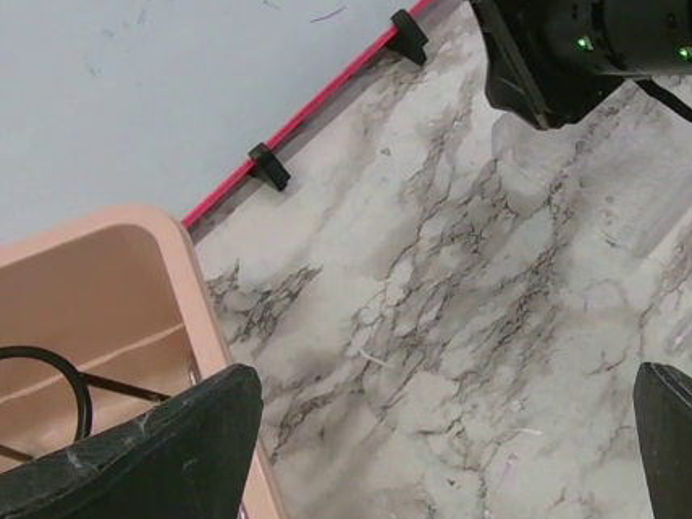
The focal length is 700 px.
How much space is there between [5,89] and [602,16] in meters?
0.34

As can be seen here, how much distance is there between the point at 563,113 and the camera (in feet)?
1.16

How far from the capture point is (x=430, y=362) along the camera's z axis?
1.459 ft

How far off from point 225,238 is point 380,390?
15.9 cm

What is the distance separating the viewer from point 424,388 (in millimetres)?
438

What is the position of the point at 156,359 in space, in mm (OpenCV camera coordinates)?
(-112, 61, 452)

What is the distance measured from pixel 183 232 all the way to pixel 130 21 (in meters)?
0.19

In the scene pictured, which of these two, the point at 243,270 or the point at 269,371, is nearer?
the point at 269,371

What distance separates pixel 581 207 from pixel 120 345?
1.011ft

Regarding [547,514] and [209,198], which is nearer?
[547,514]

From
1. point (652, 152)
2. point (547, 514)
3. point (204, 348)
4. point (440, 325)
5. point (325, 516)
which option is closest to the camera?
point (204, 348)

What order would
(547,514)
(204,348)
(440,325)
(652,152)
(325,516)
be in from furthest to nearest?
1. (652,152)
2. (440,325)
3. (325,516)
4. (547,514)
5. (204,348)

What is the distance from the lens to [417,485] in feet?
1.35

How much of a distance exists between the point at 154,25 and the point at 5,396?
24.1 cm

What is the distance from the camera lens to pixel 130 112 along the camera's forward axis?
480mm

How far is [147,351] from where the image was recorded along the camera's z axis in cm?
44.6

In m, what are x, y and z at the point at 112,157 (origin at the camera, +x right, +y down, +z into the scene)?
(-0.142, -0.063, 0.478)

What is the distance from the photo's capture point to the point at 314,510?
1.369 feet

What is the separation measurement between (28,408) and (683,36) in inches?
16.05

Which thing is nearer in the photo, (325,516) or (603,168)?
(325,516)

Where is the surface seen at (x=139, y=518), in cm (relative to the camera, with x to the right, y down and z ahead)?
(-2.7, 3.5, 10.0)

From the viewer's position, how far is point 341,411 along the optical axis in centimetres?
44.1

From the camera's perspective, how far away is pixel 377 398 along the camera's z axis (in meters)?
0.44
